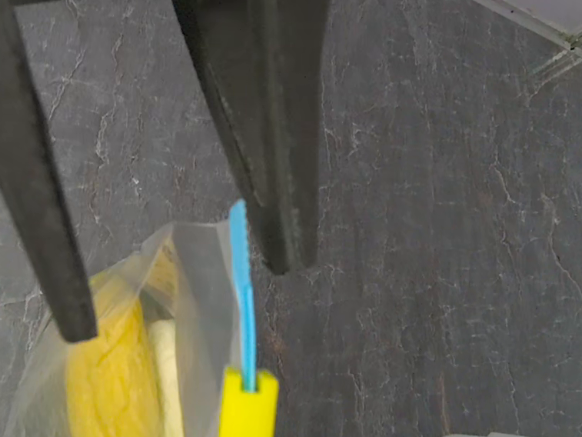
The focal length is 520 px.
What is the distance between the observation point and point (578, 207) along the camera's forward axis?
631 mm

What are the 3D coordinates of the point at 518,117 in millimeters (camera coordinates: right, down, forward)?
(250, -104, 625)

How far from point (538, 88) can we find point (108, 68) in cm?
49.0

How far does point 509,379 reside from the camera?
0.532 metres

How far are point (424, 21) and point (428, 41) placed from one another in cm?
2.3

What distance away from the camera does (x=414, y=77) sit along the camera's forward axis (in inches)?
22.55

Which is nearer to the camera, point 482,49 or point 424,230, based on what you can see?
point 424,230

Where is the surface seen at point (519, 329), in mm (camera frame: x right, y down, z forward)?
(226, 107, 552)

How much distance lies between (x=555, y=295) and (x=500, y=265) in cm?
7.4

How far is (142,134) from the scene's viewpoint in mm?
430

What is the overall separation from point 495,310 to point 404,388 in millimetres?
133

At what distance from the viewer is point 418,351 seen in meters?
0.495

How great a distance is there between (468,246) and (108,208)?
0.357 m

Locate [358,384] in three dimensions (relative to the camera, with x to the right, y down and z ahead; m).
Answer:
(0.057, 0.137, 0.461)

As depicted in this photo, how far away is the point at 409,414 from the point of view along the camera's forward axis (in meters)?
0.475

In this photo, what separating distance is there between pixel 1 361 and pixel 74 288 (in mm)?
319

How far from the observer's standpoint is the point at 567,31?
717 millimetres

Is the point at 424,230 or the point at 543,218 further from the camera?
the point at 543,218

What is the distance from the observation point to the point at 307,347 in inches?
17.67

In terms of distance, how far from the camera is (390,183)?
20.77 inches
